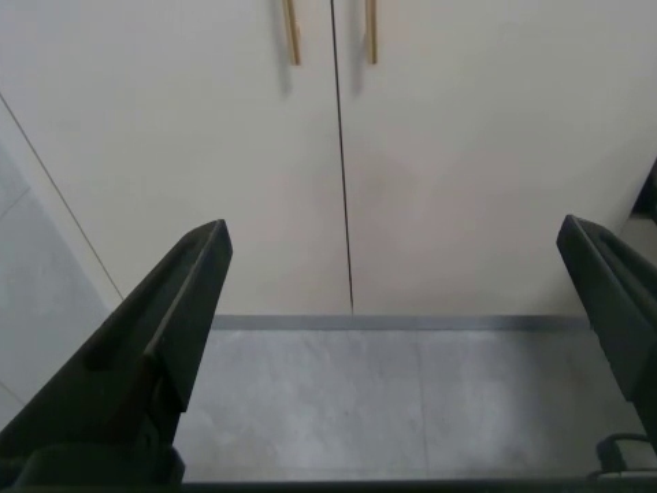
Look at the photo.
> Which sits in front relative to the camera, the spot at 182,223 or the spot at 556,93?
The spot at 556,93
> Compare the spot at 648,22 with the spot at 26,173: which one is closer to the camera?
The spot at 648,22
> Work out how far the spot at 14,30 is from the camera's viewpoint.
50.7cm
> which is deeper the spot at 550,171 or the spot at 277,371
The spot at 277,371
> I need the actual distance from the spot at 14,30 to the spot at 277,371, not the on-screen one.
63.3cm
